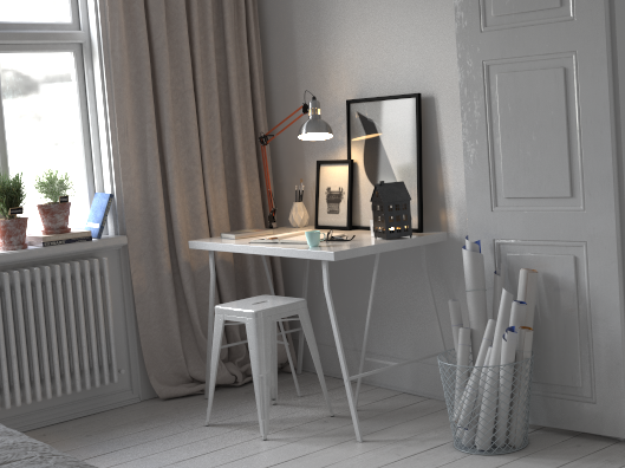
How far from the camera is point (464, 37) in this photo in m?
4.17

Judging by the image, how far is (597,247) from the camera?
12.8 feet

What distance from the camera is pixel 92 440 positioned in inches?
181

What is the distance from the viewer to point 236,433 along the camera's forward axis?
451 cm

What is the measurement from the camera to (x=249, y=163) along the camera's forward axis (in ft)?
17.8

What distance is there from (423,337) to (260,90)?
1.58 meters

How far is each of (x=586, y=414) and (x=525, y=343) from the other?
0.40 m

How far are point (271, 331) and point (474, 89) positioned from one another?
1.48 metres

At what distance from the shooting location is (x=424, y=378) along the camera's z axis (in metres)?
4.84

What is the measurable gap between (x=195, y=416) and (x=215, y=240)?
81cm

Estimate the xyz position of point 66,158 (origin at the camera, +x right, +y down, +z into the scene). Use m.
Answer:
(-1.17, -0.36, 5.06)

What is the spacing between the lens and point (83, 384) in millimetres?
4919

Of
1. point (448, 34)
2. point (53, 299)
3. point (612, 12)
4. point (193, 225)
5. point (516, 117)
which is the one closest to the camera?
point (612, 12)

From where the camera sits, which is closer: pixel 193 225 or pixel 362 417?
pixel 362 417

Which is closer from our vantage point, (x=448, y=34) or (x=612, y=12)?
(x=612, y=12)

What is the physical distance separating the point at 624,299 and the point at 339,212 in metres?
1.54

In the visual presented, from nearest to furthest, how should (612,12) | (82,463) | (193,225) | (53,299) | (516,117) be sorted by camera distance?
(82,463) → (612,12) → (516,117) → (53,299) → (193,225)

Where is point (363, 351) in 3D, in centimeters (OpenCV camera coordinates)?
(22, 52, 461)

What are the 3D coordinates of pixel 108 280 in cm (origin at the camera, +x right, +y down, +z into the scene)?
(-95, 22, 494)

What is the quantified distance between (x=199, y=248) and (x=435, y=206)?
1139 mm

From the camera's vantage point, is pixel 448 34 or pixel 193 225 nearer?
pixel 448 34

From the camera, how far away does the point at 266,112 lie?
5.55m

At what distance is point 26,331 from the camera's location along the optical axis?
4.76m
